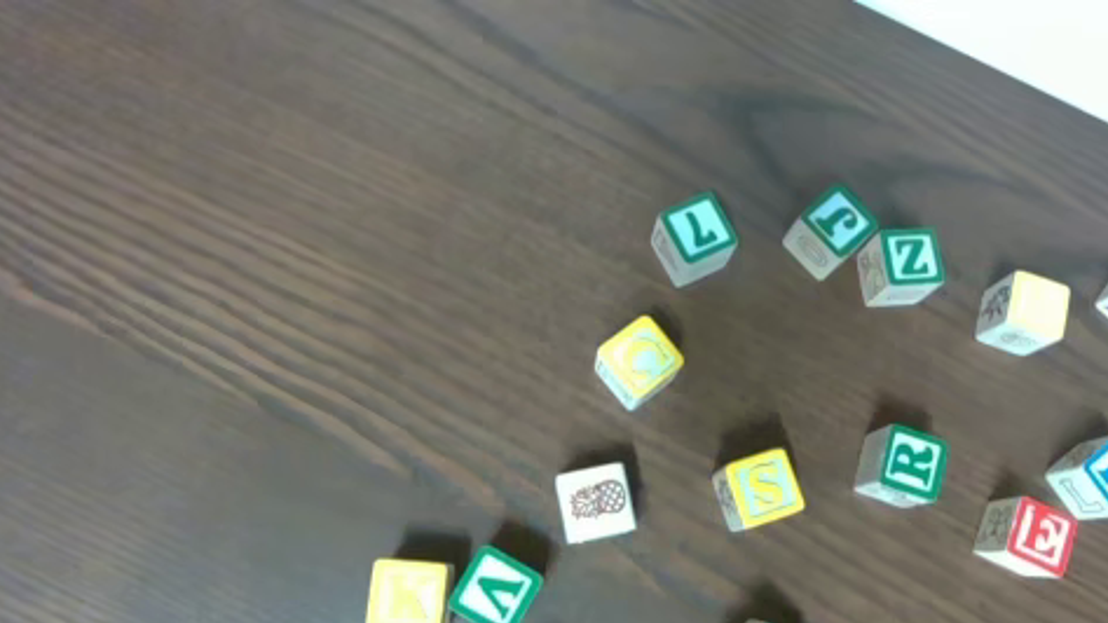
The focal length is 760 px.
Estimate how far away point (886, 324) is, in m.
0.40
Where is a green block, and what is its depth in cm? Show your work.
Location: (495, 596)
Opposite edges: (464, 573), (529, 611)
Apparent size = sqrt((529 - 464)^2 + (611 - 573)^2) = 75 px
True size ≈ 3.2 cm
Depth = focal length * true size / apparent size = 760 * 3.2 / 75 = 32.4 cm
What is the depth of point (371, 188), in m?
0.38
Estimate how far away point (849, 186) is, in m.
0.41
